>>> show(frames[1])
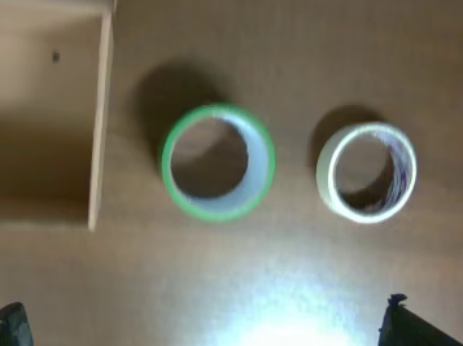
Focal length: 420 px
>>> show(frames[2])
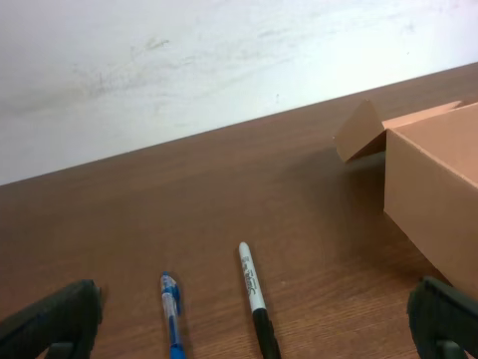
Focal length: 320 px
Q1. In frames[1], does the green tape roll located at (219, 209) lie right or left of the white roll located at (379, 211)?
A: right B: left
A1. B

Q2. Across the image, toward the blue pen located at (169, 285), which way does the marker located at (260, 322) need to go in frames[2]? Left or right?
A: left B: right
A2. A

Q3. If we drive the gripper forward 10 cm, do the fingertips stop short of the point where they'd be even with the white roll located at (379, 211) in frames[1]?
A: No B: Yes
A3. B

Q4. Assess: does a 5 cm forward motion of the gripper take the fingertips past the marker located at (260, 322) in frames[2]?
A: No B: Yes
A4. A

